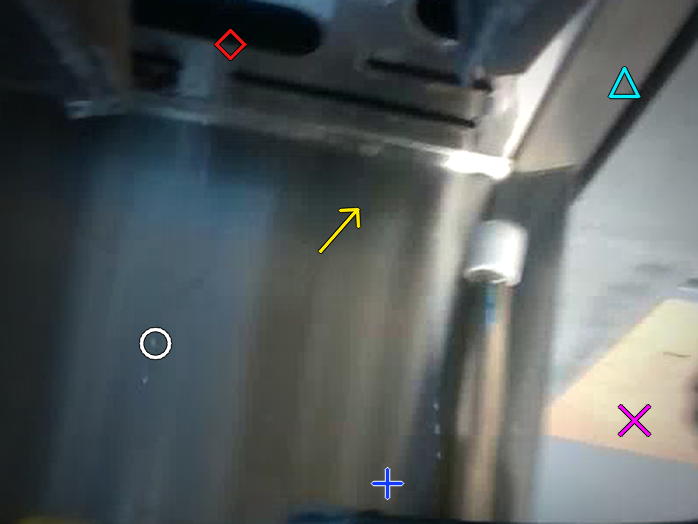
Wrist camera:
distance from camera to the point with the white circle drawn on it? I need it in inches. 10.5 inches
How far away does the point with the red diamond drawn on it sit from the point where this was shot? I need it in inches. 10.5 inches
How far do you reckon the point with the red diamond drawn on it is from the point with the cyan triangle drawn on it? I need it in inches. 3.9 inches
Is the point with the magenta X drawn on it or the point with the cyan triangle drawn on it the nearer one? the point with the cyan triangle drawn on it
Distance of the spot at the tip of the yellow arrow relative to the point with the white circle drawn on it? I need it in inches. 2.6 inches
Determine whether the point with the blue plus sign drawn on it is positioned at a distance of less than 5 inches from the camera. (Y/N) N
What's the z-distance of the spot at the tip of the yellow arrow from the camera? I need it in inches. 11.4 inches
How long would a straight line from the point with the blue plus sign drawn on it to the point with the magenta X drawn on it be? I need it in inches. 15.8 inches
